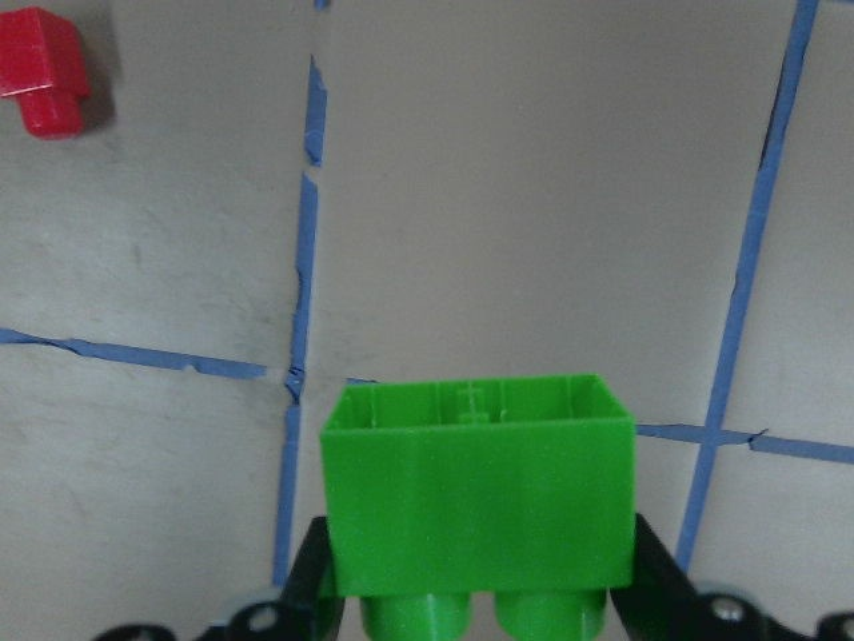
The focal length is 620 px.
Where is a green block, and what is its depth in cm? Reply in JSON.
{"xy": [478, 486], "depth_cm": 12.4}
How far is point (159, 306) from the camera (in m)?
0.347
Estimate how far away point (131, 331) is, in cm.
35.1
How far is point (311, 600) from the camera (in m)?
0.116
